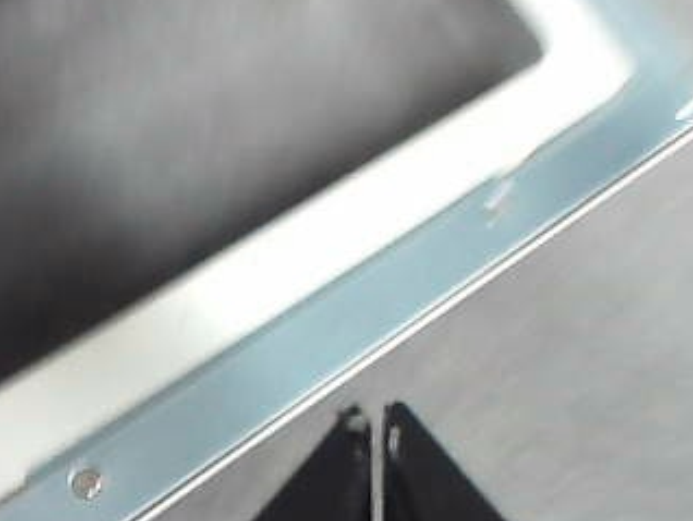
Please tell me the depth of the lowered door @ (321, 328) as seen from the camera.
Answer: about 236 mm
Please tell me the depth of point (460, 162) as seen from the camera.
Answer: about 264 mm
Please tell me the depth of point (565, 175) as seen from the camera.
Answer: about 271 mm
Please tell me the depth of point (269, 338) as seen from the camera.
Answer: about 231 mm
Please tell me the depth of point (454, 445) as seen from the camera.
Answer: about 283 mm
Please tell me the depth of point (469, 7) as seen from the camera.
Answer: about 328 mm
